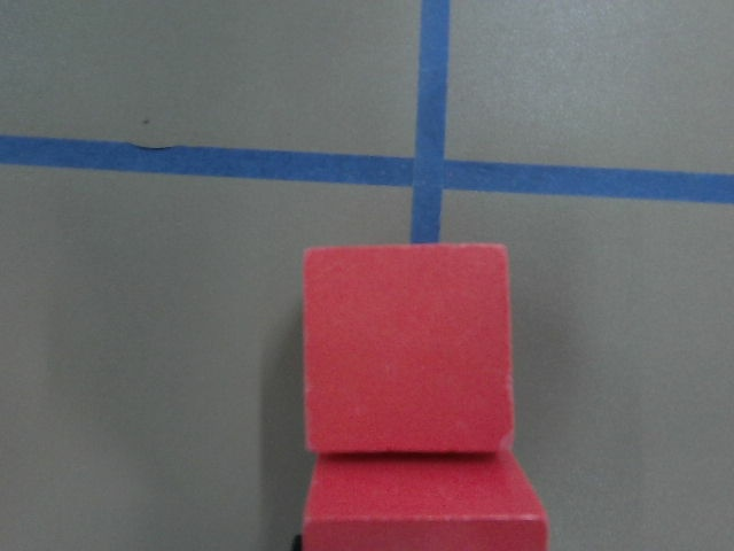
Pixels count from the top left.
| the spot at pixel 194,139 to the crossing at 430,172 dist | 83 mm |
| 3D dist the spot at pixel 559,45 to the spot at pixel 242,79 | 109 mm |
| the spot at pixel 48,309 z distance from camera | 183 mm |
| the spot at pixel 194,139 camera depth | 184 mm |
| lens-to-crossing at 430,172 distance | 180 mm |
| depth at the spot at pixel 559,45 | 181 mm |
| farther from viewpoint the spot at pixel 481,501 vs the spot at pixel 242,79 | the spot at pixel 242,79 |
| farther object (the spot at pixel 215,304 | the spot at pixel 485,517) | the spot at pixel 215,304 |
